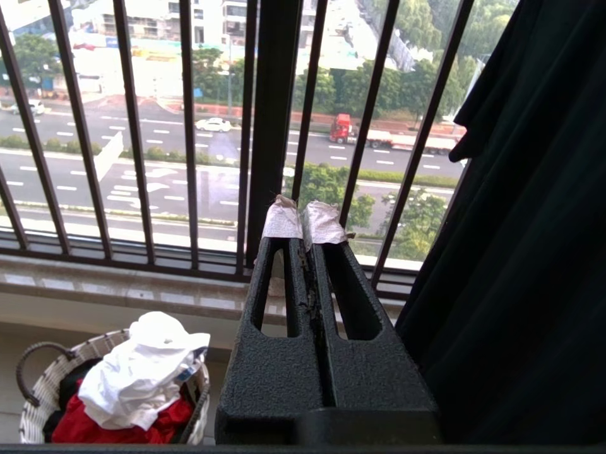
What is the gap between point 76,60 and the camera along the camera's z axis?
83.7cm

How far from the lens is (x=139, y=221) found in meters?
1.145

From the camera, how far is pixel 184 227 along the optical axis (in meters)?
1.136

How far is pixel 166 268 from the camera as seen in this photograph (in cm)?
116.4

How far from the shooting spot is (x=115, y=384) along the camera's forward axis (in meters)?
0.765

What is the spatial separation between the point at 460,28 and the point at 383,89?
165 mm

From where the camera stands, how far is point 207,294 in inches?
47.30

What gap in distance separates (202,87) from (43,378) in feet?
2.388

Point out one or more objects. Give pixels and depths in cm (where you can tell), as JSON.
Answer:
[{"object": "laundry basket", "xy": [40, 398], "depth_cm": 84.3}, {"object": "black shirt", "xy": [555, 220]}, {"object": "red garment", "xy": [112, 429], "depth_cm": 77.3}]

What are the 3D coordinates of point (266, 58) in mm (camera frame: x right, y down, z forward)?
(-76, -339, 831)

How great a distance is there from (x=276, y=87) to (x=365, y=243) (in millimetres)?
497

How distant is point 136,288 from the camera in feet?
3.844

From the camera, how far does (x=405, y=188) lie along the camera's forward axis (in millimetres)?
964

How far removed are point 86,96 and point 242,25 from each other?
395 mm

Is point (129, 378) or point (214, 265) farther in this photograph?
point (214, 265)

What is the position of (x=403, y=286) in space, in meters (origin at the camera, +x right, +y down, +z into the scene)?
(0.272, 0.165, 1.169)

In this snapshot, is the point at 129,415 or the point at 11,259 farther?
the point at 11,259

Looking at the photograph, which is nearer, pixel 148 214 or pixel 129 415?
pixel 129 415
